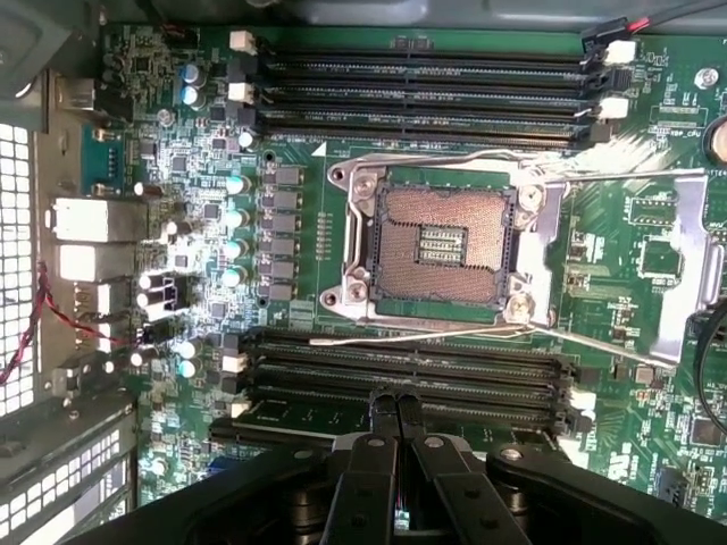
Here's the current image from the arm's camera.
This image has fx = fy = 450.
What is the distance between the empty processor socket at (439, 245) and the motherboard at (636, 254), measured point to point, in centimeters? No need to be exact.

~8 cm

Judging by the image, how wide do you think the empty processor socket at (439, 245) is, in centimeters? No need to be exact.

~6 cm

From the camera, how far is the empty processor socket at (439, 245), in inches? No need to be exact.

~8 in

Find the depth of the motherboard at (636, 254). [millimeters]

~186 mm

